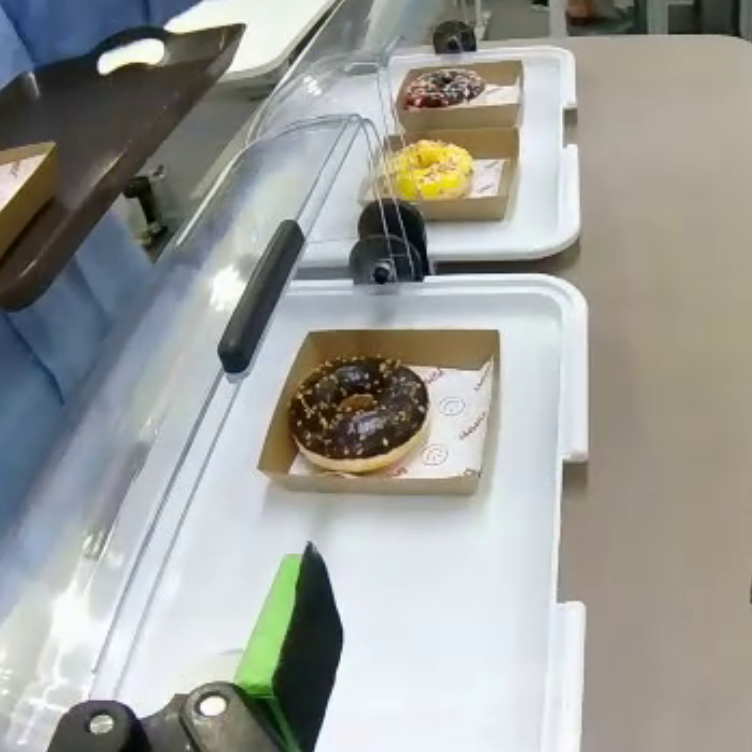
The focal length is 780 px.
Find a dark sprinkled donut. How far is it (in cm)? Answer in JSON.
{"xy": [442, 87], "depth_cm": 86.9}
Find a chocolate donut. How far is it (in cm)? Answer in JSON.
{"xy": [356, 414], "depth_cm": 48.9}
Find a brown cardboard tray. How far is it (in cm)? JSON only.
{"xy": [457, 350], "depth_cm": 55.1}
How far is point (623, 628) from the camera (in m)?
0.400
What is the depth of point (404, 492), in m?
0.470
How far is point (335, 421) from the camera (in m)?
0.484
